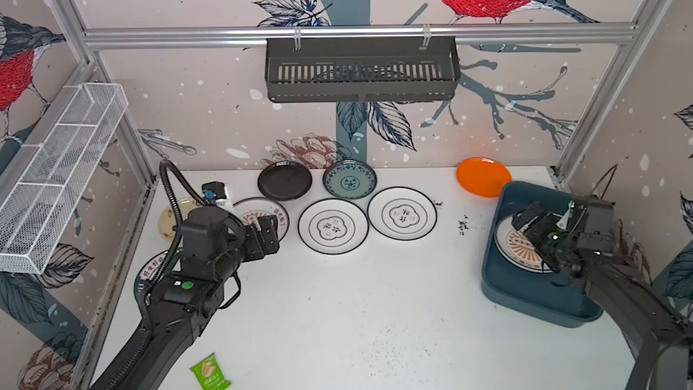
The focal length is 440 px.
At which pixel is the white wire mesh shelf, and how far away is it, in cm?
(18, 239), 70.3 cm
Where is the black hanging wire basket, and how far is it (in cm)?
(365, 69), 106.3 cm
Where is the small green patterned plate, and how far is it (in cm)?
(343, 180), 120.2 cm
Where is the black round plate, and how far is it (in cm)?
(282, 180), 122.2 cm
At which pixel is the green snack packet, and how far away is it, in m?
(208, 372), 0.861 m
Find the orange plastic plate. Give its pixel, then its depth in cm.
(484, 177), 120.4 cm
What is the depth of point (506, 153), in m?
1.21
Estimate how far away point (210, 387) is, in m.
0.84
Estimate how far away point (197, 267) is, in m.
0.62
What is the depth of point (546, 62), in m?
1.02
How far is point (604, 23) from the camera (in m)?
0.94
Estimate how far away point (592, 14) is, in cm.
92.9
